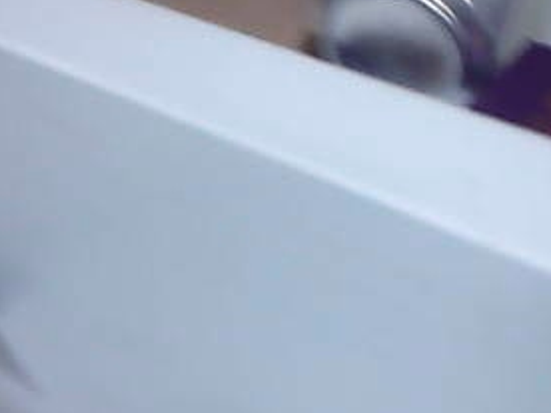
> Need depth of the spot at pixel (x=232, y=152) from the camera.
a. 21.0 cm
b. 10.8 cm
b.
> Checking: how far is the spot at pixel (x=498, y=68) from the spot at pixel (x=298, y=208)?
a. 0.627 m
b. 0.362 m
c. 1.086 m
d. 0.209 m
d.
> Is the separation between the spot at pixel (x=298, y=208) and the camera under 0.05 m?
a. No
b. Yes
a.
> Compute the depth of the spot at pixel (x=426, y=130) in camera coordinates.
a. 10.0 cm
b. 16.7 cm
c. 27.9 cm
a.
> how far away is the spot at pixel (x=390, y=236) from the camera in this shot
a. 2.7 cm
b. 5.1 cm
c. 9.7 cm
c.
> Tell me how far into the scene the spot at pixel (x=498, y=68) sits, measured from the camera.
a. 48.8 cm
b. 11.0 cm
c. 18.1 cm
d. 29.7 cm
d.
